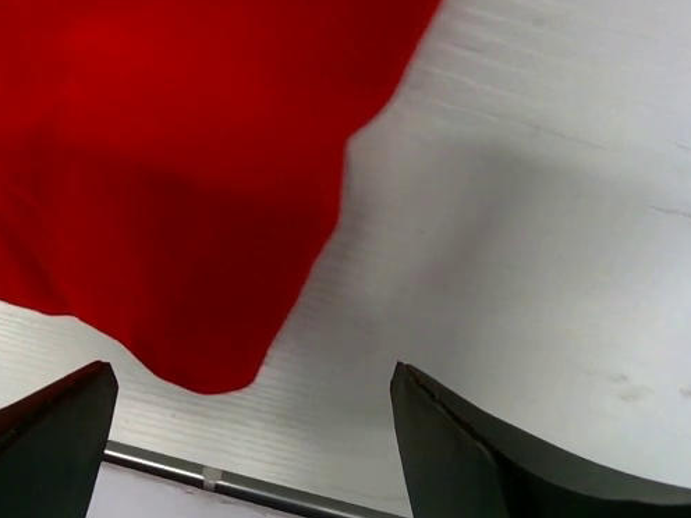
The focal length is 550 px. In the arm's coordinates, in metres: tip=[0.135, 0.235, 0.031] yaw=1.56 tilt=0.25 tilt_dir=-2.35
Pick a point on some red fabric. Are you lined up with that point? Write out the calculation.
Red fabric: pixel (106, 149)
Going straight down, the gripper lands at: (262, 342)
Gap right in the picture: about -0.036 m
Gap up in the picture: about 0.057 m
Picture right, in the arm's axes = (cos(yaw), sin(yaw)) = (cos(1.56), sin(1.56)) = (0.011, 1.000)
Picture up, in the arm's axes = (-sin(yaw), cos(yaw)) = (-1.000, 0.011)
Move = gap right * picture right + gap up * picture up = -0.036 * (0.011, 1.000) + 0.057 * (-1.000, 0.011) = (-0.057, -0.035) m
New position = tip + move = (0.135, 0.235) + (-0.057, -0.035) = (0.078, 0.200) m
Distance to move = sqrt((-0.057)^2 + (-0.035)^2) = 0.067 m
Lined up (within 0.02 m)? 0.067 >= 0.02, so no
